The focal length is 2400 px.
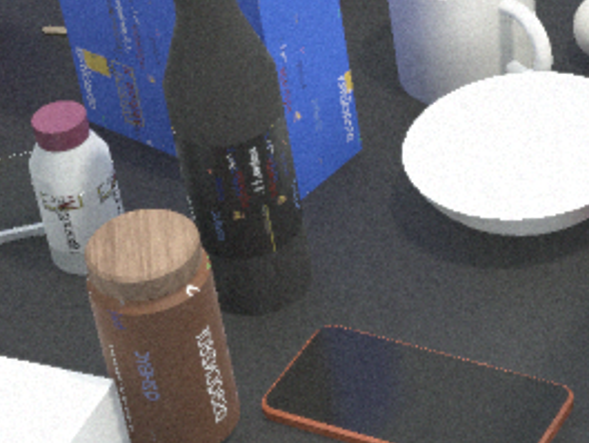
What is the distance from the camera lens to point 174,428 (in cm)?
120.5

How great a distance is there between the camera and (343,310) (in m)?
1.299

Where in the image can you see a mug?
[465, 25]

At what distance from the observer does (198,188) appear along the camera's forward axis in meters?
1.261

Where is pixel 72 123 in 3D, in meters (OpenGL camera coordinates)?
(-0.121, 0.053, -1.311)

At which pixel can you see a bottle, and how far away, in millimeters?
(230, 130), 1231 millimeters

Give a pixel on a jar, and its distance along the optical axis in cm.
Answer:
(163, 332), 116.8 cm

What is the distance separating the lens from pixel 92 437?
1.185 meters

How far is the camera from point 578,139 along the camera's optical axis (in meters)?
1.372

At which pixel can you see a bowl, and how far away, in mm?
[525, 152], 1380 mm

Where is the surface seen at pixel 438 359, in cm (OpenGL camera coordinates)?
(7.5, -7.1, -124.4)

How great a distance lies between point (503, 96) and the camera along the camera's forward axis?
4.548 ft

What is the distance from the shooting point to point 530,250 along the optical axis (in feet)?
4.318

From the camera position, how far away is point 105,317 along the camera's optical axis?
46.12 inches
